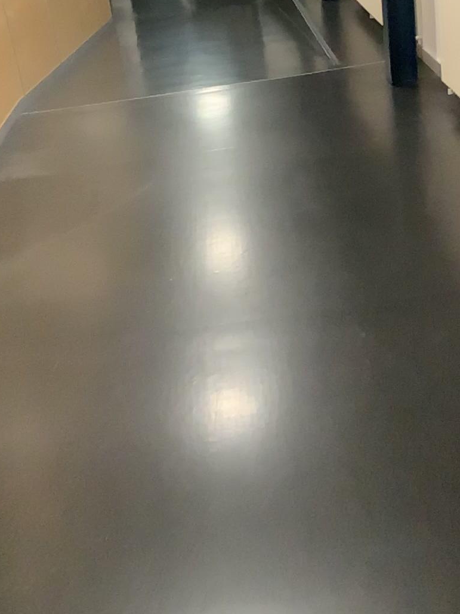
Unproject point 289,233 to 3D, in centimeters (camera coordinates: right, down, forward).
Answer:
(23, -28, 359)

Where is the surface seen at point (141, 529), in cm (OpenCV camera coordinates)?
(-20, 50, 220)

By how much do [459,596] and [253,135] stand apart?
10.6 ft

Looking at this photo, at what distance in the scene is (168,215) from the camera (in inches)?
156

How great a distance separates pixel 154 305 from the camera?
3.22 m

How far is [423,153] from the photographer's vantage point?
4178 millimetres

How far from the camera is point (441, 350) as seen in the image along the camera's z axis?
269 centimetres

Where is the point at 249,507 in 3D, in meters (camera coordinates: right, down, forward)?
(0.04, 0.46, 2.22)

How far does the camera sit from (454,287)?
9.92ft

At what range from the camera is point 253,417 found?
2541mm

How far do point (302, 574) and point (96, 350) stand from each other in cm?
121

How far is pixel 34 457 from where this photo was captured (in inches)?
98.9

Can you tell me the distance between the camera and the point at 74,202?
429cm

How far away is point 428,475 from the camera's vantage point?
2.22m
